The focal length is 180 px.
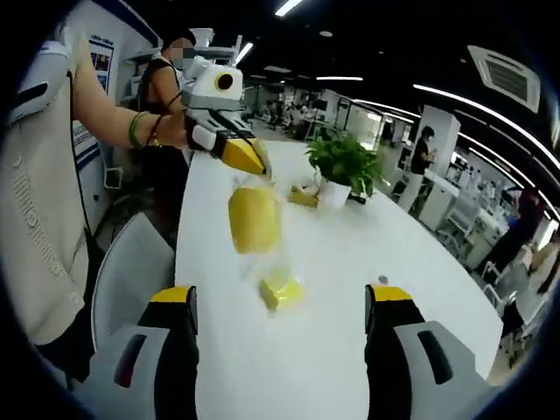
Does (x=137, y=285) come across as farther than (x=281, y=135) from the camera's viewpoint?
No

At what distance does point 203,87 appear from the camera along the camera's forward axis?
7.00 inches

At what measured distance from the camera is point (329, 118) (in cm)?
536.5

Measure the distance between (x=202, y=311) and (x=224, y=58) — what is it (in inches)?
111.61

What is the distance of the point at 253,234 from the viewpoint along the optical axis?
18.4 cm

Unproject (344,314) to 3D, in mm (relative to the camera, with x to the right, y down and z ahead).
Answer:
(160, 274, 392)

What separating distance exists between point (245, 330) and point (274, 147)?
59.82 inches

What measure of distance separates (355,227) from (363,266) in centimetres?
21.8

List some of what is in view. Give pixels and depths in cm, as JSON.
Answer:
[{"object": "white tabletop", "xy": [350, 350], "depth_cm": 30.6}, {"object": "small yellow block", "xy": [280, 290], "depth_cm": 39.5}, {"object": "larger yellow block", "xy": [254, 220], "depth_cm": 18.3}]

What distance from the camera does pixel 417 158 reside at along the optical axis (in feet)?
7.328

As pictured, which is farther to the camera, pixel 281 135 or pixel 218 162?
pixel 281 135

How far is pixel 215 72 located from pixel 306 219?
0.627m

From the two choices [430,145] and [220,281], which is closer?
[220,281]

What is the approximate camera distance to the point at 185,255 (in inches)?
18.53

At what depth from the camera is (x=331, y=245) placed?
618mm

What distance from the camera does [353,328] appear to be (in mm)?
357

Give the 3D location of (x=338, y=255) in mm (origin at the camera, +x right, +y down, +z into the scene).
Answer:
(189, 161, 580)

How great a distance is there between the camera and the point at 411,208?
2.675 m
